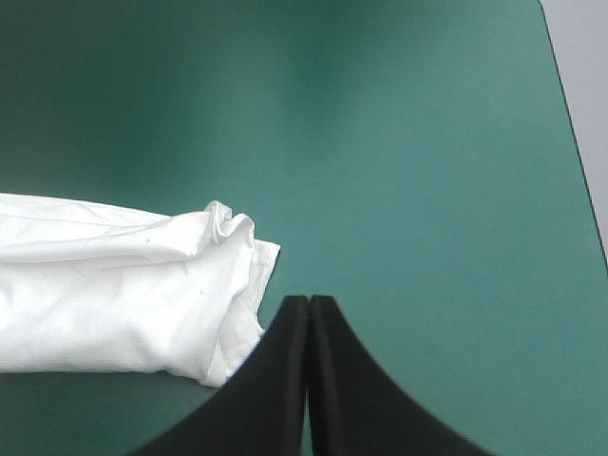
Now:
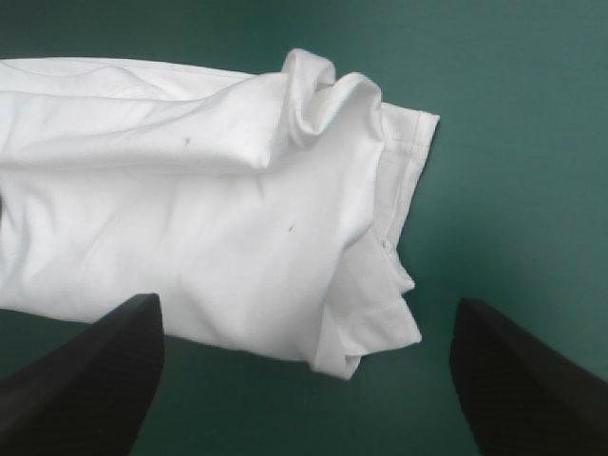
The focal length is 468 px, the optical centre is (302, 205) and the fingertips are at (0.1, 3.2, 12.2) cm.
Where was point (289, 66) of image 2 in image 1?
[210, 208]
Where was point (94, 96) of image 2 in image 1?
[63, 220]
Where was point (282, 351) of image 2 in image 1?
[189, 364]
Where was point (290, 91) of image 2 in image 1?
[213, 218]
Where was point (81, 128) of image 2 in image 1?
[50, 238]
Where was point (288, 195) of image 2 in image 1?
[201, 273]
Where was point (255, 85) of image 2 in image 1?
[188, 217]
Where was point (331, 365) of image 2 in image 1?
[216, 376]
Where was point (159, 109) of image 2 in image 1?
[116, 229]
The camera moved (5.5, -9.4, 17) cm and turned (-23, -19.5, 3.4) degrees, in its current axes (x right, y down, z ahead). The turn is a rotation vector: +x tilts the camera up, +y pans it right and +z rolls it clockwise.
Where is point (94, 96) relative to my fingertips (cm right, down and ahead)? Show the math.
Match in image 1: (63, 220)
Lens distortion: small
With the camera's turn undone = (63, 220) rotated by (23, 19.5, -3.4) degrees = (229, 41)
Disparity in x = 229 - 94 = 135 px
Pixels from centre = 229 - 302 = -73 px
Depth = (focal length * move right - pixels from centre * move ahead) / disparity = (468 * 5.5 - (-73) * 17) / 135 = (2574 - (-1241)) / 135 = 3815 / 135 = 28.3 cm
Right of the camera: about -12.4 cm
Down from the camera: about -6.5 cm
From the fingertips = (right, down, depth) - fingertips = (-12.4, -6.5, 28.3) - (0.1, 3.2, 12.2) = (-12.5, -9.7, 16.1) cm
Would the fingertips close on that exact spot? no
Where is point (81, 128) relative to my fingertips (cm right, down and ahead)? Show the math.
Match in image 1: (50, 238)
Lens distortion: small
With the camera's turn undone = (50, 238) rotated by (23, 19.5, -3.4) degrees = (221, 59)
Disparity in x = 221 - 81 = 140 px
Pixels from centre = 221 - 302 = -81 px
Depth = (focal length * move right - pixels from centre * move ahead) / disparity = (468 * 5.5 - (-81) * 17) / 140 = (2574 - (-1377)) / 140 = 3951 / 140 = 28.2 cm
Right of the camera = (x - centre x) * depth / focal length = (81 - 302) * 28.2 / 468 = -13.3 cm
Down from the camera = (y - centre y) * depth / focal length = (128 - 205) * 28.2 / 468 = -4.6 cm
From the fingertips = (right, down, depth) - fingertips = (-13.3, -4.6, 28.2) - (0.1, 3.2, 12.2) = (-13.4, -7.8, 16.0) cm
Would the fingertips close on that exact spot? no
